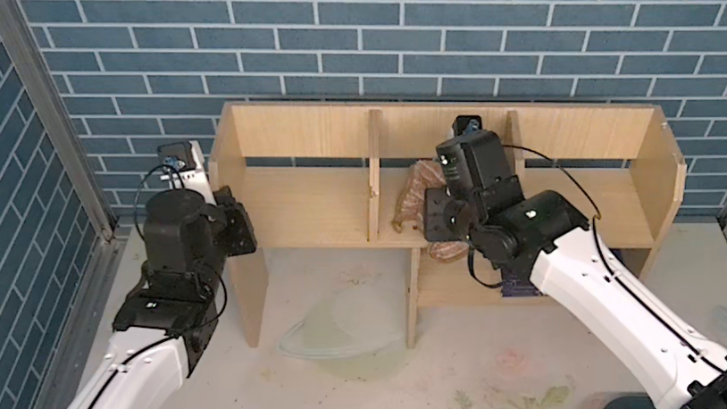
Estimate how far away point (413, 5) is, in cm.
95.1
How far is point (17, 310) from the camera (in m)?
0.988
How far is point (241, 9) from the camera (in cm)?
95.4
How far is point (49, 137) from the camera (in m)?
1.084
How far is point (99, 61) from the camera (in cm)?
101.8
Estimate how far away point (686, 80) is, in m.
1.044
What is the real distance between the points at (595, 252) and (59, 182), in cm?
92.9
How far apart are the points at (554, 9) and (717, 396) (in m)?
0.620
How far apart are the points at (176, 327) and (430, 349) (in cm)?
53.3
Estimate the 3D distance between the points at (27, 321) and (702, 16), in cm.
111.5
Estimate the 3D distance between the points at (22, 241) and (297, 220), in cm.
44.3
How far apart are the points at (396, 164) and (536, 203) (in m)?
0.309
